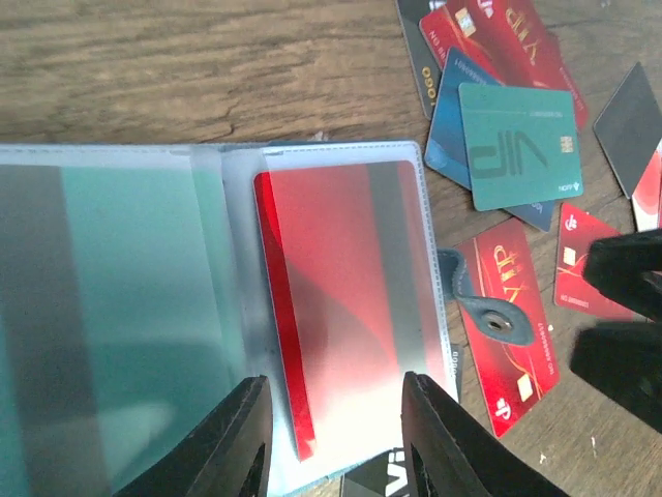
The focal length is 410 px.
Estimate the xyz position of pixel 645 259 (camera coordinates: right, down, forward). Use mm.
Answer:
(85, 2, 110)

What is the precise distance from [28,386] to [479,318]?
0.125m

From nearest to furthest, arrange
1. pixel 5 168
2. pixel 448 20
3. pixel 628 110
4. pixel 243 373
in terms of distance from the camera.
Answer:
pixel 5 168 < pixel 243 373 < pixel 448 20 < pixel 628 110

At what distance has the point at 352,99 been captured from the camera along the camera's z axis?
0.141m

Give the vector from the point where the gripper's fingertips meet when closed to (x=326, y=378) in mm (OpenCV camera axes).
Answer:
(-3, 2, 24)

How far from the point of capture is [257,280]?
0.109 m

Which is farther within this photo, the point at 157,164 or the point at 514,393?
the point at 514,393

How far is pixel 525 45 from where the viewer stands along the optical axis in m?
0.197

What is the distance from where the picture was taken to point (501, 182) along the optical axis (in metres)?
0.179

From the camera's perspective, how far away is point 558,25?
217 mm

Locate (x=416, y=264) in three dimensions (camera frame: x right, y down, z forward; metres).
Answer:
(0.027, 0.004, 0.136)

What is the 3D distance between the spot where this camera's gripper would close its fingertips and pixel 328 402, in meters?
0.026

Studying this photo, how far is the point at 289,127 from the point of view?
127mm

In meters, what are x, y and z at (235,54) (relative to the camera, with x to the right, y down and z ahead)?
(-0.030, -0.058, 0.119)

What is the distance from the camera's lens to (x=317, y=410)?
4.59 inches

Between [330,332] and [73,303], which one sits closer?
[73,303]

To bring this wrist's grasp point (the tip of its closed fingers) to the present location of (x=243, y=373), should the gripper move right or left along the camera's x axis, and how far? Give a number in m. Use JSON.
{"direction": "left", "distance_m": 0.025}

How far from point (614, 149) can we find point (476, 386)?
178mm

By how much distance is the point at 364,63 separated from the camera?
0.475 ft

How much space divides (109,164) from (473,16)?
0.165 metres

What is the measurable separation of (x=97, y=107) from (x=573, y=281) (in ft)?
0.727

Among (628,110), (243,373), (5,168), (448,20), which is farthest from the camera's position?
(628,110)

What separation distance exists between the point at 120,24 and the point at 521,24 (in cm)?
18.2

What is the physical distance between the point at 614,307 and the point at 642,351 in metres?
0.177

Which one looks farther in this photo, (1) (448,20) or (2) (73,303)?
(1) (448,20)

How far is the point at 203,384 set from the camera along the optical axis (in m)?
0.099

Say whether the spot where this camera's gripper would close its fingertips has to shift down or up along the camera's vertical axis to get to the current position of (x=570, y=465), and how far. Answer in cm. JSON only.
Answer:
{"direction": "down", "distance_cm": 7.4}
